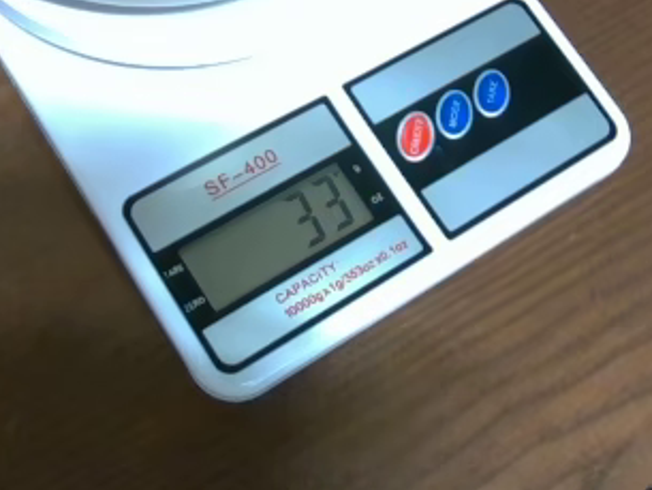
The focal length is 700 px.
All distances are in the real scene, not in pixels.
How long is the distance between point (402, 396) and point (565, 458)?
0.156ft

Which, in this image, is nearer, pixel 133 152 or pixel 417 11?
pixel 133 152

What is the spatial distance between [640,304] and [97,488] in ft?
0.536

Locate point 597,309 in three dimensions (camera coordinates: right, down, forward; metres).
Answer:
(0.080, 0.019, 0.206)

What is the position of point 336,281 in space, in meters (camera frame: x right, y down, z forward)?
(0.003, 0.010, 0.188)

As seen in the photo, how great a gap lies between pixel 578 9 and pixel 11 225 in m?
0.204

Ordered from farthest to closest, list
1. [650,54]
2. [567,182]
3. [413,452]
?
[650,54], [567,182], [413,452]

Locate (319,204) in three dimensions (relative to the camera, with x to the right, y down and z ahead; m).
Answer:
(-0.002, -0.011, 0.193)

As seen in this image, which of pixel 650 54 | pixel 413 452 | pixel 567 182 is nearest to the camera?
pixel 413 452

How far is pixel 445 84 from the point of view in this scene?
0.692 feet

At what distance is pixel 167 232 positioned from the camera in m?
0.185

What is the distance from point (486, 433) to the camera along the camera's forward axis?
0.189 meters

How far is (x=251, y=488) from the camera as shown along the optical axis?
178 mm

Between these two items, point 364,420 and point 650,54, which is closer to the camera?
point 364,420

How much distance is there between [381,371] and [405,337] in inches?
0.49

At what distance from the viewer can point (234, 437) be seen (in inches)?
7.20

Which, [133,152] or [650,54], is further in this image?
[650,54]

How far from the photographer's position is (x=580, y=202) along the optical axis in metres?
0.221

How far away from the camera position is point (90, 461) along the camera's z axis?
178mm

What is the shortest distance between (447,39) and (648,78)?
78 mm

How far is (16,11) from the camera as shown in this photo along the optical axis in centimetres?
19.5

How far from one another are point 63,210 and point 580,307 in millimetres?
157

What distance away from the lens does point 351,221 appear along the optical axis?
19.3cm
